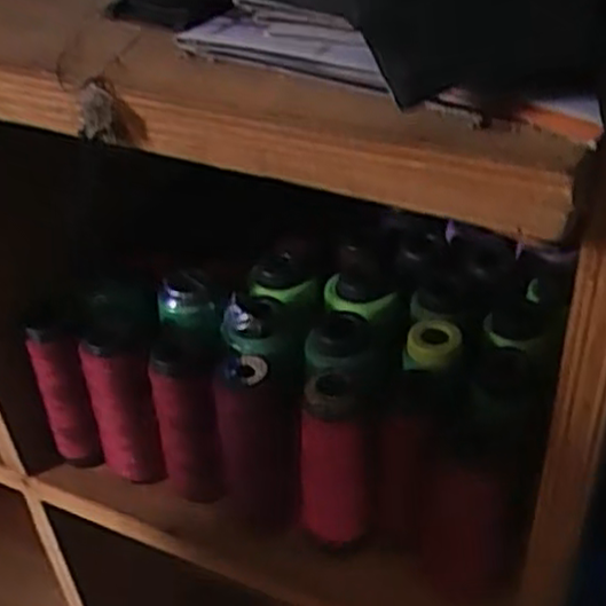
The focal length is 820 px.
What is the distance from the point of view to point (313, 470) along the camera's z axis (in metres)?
0.45

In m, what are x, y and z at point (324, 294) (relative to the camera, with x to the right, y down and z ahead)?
(0.014, -0.005, 0.505)

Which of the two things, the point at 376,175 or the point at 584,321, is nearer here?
the point at 376,175

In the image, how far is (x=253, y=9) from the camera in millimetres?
319

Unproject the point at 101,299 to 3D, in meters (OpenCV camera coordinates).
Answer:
(-0.120, -0.002, 0.496)

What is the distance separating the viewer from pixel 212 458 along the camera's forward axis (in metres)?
0.48

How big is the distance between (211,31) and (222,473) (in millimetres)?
261

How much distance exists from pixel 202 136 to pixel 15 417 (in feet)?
0.94

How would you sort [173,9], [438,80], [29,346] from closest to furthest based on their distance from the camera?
1. [438,80]
2. [173,9]
3. [29,346]

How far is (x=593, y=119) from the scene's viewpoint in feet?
0.83

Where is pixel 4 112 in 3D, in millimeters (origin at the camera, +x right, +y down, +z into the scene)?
(-122, -77, 346)

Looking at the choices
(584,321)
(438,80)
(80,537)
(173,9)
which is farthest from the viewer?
(80,537)

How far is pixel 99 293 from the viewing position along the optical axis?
49.7 centimetres

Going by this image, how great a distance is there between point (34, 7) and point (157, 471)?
0.27m

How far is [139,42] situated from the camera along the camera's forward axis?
0.35 metres

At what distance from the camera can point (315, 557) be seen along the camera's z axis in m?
0.48

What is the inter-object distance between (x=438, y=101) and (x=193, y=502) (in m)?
0.33

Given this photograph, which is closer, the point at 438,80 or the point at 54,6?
the point at 438,80

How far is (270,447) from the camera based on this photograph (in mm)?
468

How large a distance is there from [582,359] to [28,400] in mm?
345

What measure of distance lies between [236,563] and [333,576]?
0.06 meters

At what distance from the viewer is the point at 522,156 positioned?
258 millimetres

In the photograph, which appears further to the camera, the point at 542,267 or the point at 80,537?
the point at 80,537
